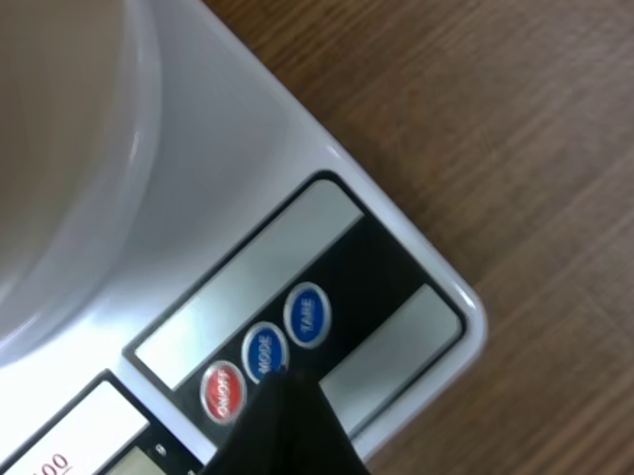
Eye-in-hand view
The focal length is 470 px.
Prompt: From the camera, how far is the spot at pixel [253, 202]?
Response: Maybe 0.11 m.

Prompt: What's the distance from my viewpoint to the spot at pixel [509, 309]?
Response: I'd say 0.14 m.

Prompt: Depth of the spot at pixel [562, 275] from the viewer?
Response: Maybe 0.14 m.

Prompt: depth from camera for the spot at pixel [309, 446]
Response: Around 0.07 m.

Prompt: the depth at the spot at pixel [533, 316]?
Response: It's about 0.14 m away.

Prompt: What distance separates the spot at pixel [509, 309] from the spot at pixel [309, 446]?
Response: Estimated: 0.09 m.

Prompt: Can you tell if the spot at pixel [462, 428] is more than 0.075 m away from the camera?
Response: yep

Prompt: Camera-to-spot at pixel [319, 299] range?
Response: Depth: 0.12 m.

